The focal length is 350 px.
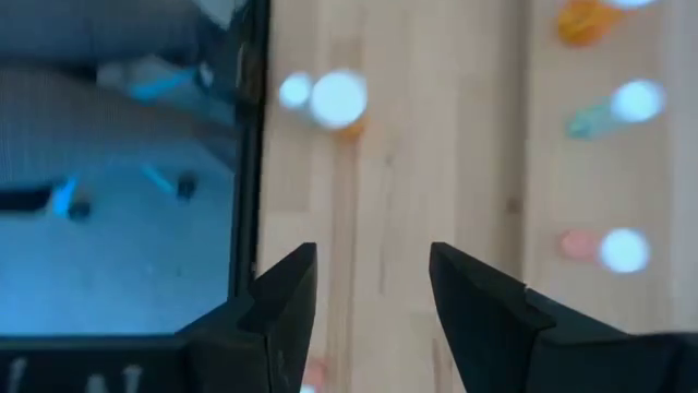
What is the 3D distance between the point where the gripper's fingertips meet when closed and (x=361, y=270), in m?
0.240

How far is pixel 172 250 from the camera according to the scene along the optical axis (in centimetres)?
112.7

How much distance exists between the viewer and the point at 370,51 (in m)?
0.355

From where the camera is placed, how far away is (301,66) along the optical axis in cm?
36.3

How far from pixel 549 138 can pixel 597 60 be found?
0.075m

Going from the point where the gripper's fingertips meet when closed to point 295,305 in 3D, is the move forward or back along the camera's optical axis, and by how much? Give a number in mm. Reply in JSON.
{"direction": "back", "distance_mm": 36}

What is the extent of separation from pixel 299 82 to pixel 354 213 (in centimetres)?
13.2

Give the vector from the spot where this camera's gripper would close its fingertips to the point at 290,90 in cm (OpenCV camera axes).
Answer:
(-5.8, -10.6, 18.6)

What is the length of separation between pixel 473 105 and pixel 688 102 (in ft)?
0.530

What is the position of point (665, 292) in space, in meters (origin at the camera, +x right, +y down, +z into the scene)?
(0.248, 0.076, 0.273)

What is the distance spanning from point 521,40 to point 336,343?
0.343 metres

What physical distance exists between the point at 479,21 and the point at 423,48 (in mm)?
60

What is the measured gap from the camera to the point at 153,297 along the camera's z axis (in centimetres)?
112.4

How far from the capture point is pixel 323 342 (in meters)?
0.343

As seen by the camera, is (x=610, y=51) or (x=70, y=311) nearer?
(x=610, y=51)

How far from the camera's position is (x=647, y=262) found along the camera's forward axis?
27.6 centimetres

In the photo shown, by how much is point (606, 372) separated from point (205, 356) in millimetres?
52

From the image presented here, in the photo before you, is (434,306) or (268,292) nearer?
(268,292)

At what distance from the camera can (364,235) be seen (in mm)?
344

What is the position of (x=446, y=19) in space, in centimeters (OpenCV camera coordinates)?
(9.9, -17.4, 34.9)

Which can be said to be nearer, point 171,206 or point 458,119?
point 458,119

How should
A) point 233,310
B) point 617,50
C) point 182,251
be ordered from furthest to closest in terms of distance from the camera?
point 182,251 > point 617,50 > point 233,310

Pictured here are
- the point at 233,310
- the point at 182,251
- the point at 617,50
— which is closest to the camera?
the point at 233,310

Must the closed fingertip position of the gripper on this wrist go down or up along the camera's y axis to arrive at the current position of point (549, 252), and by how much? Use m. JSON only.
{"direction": "down", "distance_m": 0.028}

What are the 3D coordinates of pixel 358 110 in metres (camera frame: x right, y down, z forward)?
(0.009, -0.067, 0.284)

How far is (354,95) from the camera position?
0.937 feet

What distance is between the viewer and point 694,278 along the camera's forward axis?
0.891 feet
